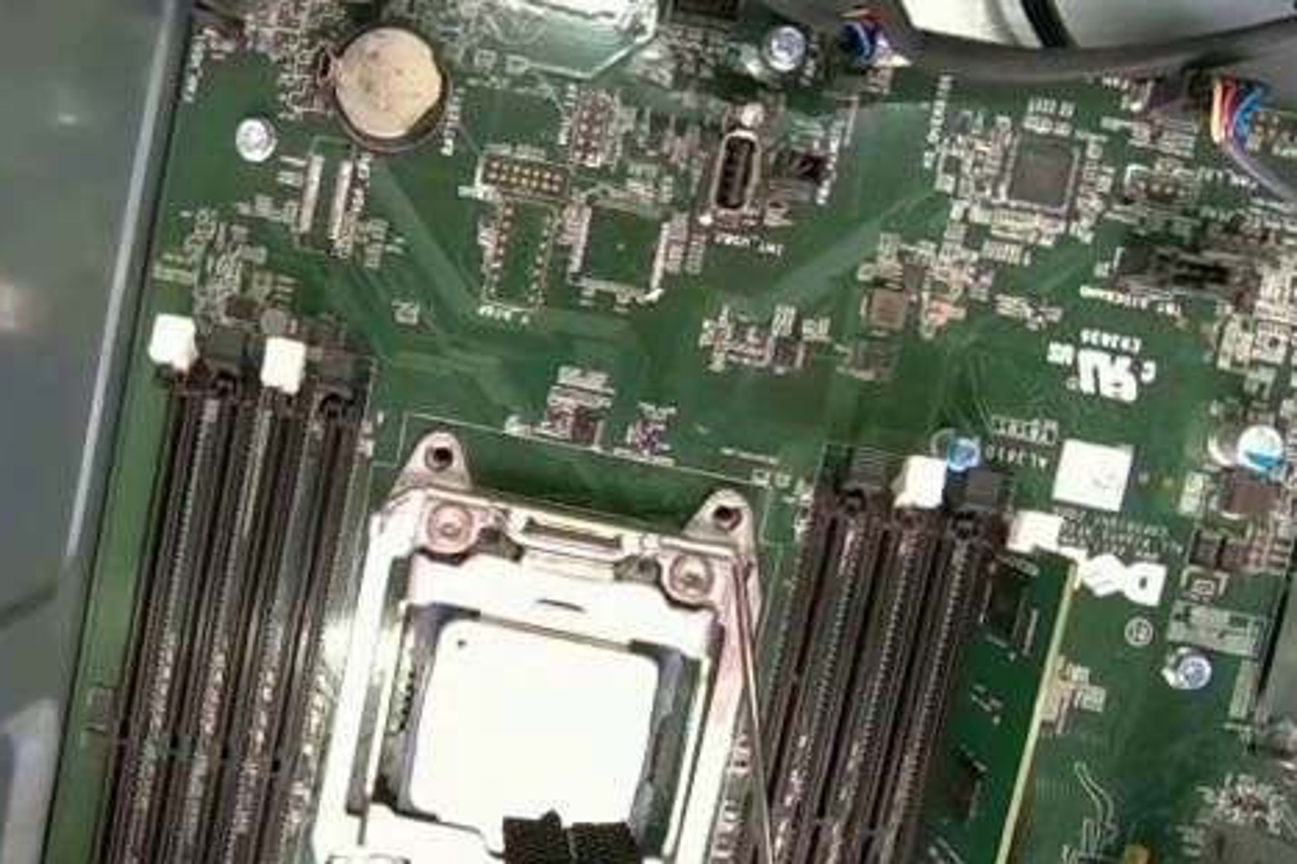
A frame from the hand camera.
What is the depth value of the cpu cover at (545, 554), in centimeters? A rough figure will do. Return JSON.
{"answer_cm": 21}
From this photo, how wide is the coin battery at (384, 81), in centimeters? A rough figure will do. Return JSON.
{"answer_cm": 2}
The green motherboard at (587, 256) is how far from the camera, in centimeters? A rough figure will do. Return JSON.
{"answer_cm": 21}
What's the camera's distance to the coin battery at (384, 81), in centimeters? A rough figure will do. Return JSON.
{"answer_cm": 20}
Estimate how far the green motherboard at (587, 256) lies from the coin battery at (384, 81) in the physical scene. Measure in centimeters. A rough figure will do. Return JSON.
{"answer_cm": 5}
